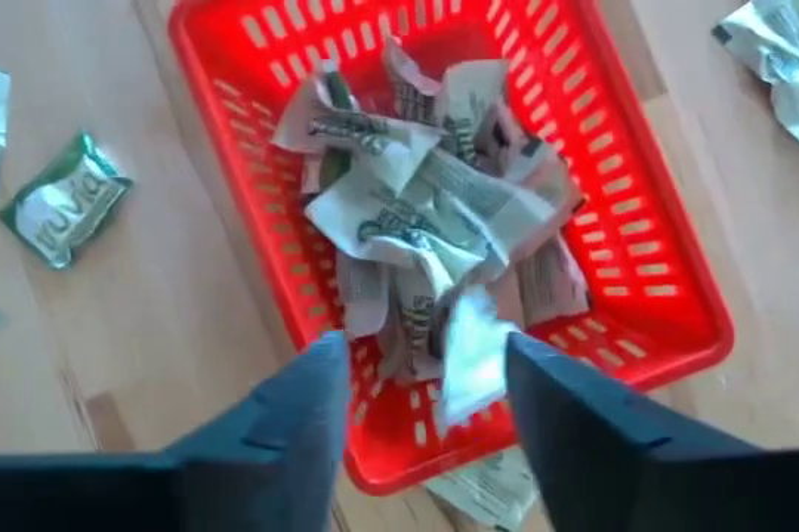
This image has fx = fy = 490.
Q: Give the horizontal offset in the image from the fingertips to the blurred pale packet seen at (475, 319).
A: right 0.018 m
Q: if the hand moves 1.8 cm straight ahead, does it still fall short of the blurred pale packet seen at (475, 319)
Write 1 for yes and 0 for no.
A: 1
